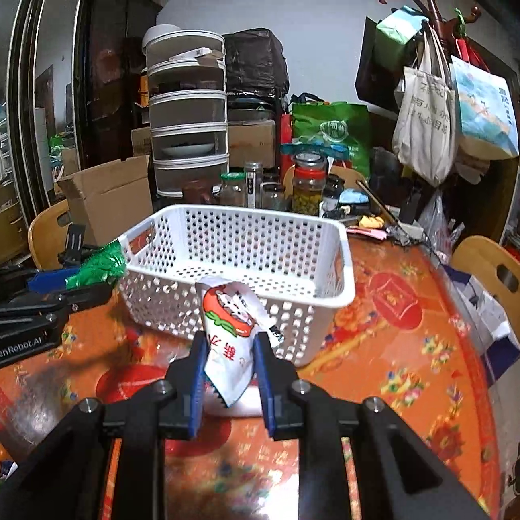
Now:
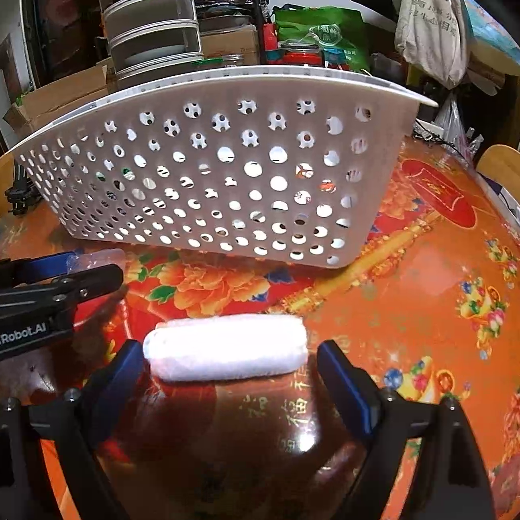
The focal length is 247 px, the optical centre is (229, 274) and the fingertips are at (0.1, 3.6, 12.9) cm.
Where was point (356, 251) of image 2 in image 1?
[314, 355]
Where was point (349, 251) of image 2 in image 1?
[309, 355]
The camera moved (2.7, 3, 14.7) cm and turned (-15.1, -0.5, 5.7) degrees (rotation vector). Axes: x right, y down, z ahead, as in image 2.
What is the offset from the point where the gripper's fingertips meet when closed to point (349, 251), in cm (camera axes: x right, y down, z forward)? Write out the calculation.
Same point in image 1: (309, 355)
Lens distortion: large, but it has little effect on this depth
Without the rotation = (309, 355) rotated by (15.1, 0.5, -5.7) degrees = (312, 279)
Parallax in x = 312 - 349 = -37 px
Pixels from centre = 312 - 229 = 83 px
Depth = (focal length * move right - pixels from centre * move ahead) / parallax = (247 * 2.7 - 83 * 14.7) / (-37) = (666.9 - 1220.1) / (-37) = -553.2 / (-37) = 15.0 cm
Right of the camera ~ 8.0 cm
Down from the camera ~ -1.5 cm
From the fingertips = (right, down, depth) - fingertips = (8.0, -1.5, 15.0) - (0.1, 3.6, 12.9) = (7.9, -5.1, 2.1) cm
Would the fingertips close on that exact spot? no
